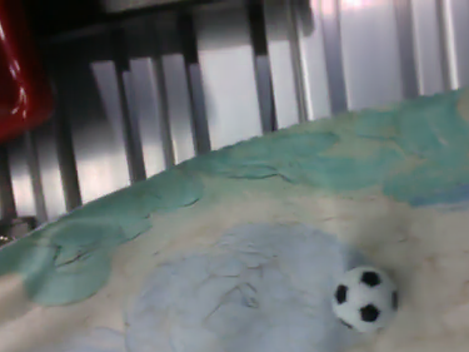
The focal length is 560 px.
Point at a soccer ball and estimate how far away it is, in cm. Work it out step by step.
Pixel: (365, 296)
Edge pixels: (351, 329), (380, 271)
Span in pixels = √((380 − 351)² + (329 − 271)²) = 65 px
Real span ≈ 3.6 cm
Distance from the camera = focal length × real span / span in pixels = 560 × 3.6 / 65 = 31.0 cm
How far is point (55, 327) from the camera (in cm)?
32.8
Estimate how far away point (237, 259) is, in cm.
32.0
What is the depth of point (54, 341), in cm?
33.0
